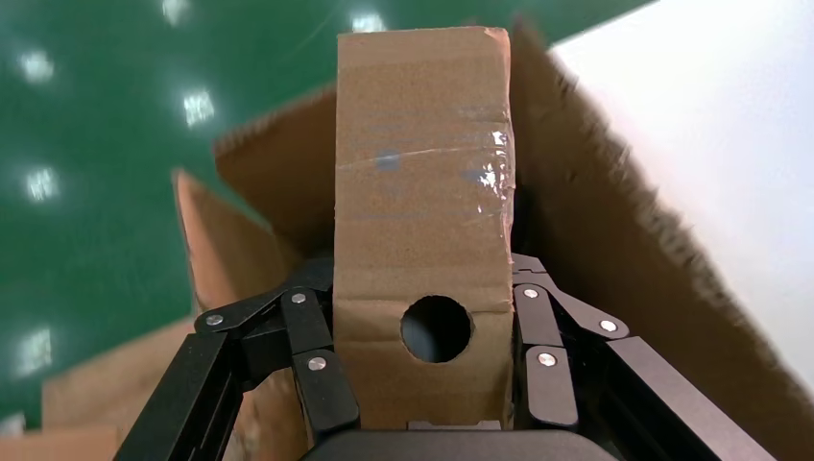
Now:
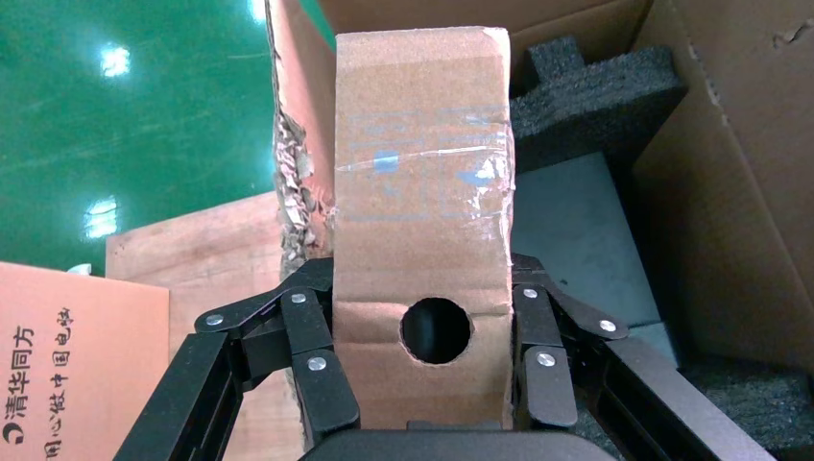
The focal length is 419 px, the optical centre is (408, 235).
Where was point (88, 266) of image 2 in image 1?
[20, 416]
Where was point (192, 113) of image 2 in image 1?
[130, 238]
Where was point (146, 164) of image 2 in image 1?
[84, 295]
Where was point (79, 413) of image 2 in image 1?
out of view
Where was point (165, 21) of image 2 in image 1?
[98, 154]
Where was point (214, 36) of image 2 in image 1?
[148, 162]
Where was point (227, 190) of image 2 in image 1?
[173, 310]
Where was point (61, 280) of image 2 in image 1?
out of view
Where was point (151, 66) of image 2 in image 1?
[85, 198]
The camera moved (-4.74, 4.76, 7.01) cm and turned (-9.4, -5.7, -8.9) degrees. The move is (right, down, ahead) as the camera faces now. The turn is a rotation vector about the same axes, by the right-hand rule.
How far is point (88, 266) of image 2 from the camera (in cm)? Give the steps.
Match in image 1: (20, 416)
Lens distortion: small
Corrected for the turn = (20, 416) rotated by (9.4, 5.7, 8.9) degrees = (90, 278)
Shift in y = 278 - 266 = 12 px
Pixels from centre = 278 - 235 = 43 px
Depth = (focal length · move down - pixels from centre · move ahead) / shift = (419 · 4.76 - 43 · 7.01) / 12 = (1994.44 - 301.43) / 12 = 1693.01 / 12 = 141.1 cm
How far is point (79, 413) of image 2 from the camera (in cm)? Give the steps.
Match in image 1: out of view, so can't triangulate
Estimated depth ≈ 79.8 cm
